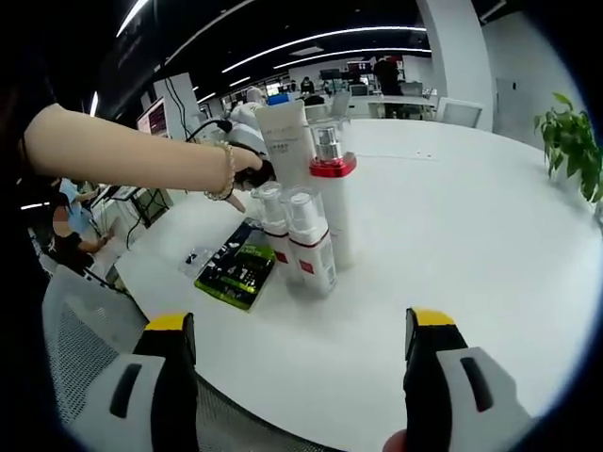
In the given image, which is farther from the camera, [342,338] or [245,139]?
[245,139]

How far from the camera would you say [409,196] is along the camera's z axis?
31.8 centimetres

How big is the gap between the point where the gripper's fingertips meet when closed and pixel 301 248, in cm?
5.6

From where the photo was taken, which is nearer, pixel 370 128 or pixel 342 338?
pixel 342 338

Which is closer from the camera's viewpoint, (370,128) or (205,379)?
(205,379)

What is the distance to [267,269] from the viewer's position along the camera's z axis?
10.12 inches

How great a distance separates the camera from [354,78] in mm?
3809

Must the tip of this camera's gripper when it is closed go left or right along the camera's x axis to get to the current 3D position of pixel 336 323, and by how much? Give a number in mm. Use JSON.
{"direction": "right", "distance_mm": 27}

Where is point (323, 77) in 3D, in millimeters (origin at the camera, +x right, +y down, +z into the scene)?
(669, -4063, 4303)

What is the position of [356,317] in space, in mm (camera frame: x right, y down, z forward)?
(58, 93, 182)

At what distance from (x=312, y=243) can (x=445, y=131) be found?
2.850 feet

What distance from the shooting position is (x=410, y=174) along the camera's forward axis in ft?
1.233

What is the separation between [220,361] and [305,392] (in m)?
0.097

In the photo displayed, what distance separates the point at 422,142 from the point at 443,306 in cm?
57.6

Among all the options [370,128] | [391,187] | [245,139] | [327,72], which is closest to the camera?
[245,139]

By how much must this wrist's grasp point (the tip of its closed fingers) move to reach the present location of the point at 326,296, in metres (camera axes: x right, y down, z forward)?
(0.019, 0.022, 0.083)

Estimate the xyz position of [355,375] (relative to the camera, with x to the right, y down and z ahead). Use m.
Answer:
(0.050, 0.132, 0.135)

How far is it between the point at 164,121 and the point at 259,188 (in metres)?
0.662

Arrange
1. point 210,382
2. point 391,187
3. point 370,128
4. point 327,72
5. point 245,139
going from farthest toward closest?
point 327,72 > point 370,128 > point 391,187 > point 245,139 > point 210,382

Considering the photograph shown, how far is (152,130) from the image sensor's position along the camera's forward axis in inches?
22.74

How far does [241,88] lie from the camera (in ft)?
14.486

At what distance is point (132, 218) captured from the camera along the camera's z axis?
1.315 m

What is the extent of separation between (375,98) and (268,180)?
2717 millimetres

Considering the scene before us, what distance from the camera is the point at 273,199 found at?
166 mm

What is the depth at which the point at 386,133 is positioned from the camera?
65.0cm

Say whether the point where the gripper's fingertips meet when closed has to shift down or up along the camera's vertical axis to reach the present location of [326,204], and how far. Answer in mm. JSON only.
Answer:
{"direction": "up", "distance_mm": 76}

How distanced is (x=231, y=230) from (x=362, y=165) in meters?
0.339
